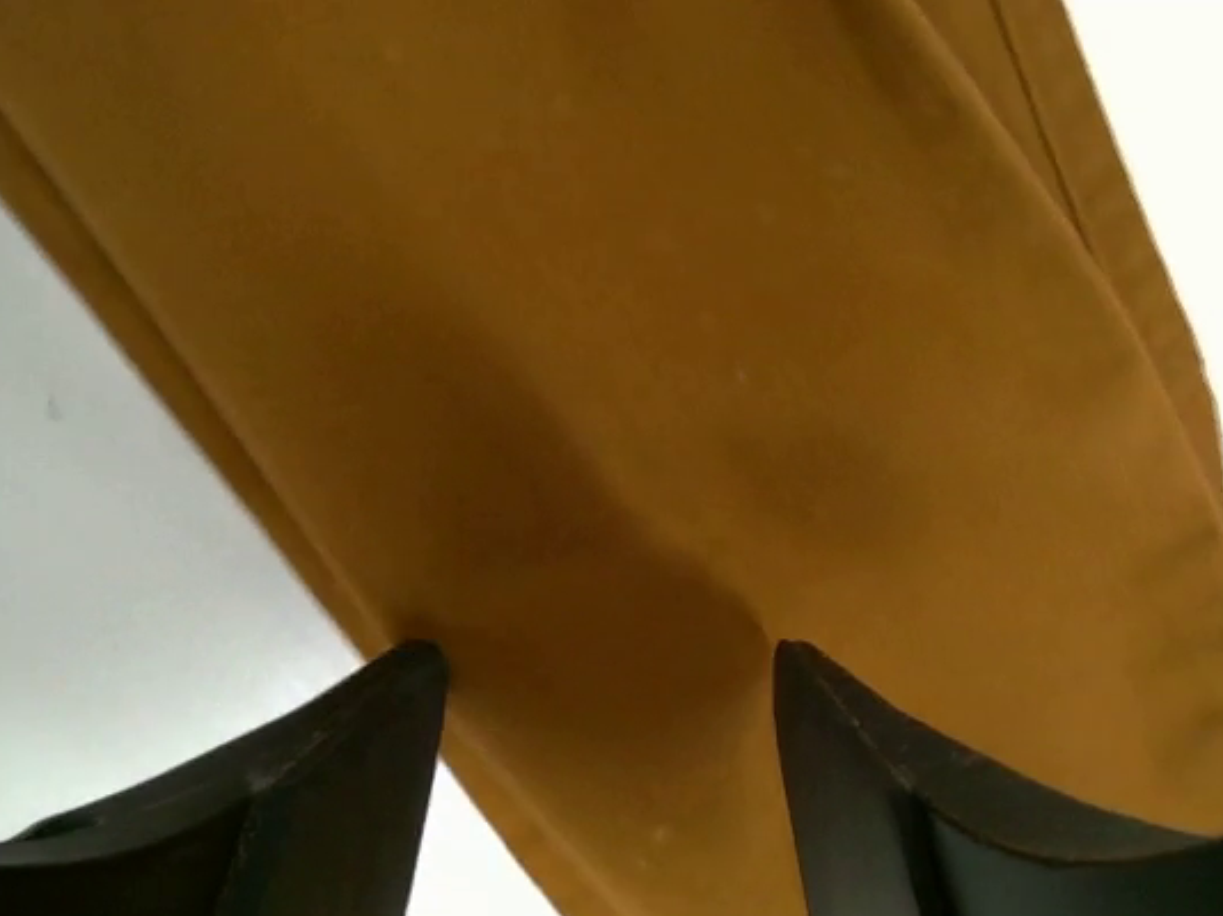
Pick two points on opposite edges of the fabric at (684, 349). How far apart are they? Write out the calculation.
True span ≈ 17.9 cm
Edge pixels: (339, 620), (1075, 45)
Span in pixels = √((1075 - 339)² + (620 - 45)²) = 934 px
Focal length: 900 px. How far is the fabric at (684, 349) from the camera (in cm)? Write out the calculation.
Distance = focal length × true span / span in pixels = 900 × 17.9 / 934 = 17.2 cm
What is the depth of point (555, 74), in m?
0.148
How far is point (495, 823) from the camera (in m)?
0.196
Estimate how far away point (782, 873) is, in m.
0.193
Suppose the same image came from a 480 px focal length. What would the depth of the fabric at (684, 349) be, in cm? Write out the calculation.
Distance = focal length × true span / span in pixels = 480 × 17.9 / 934 = 9.2 cm
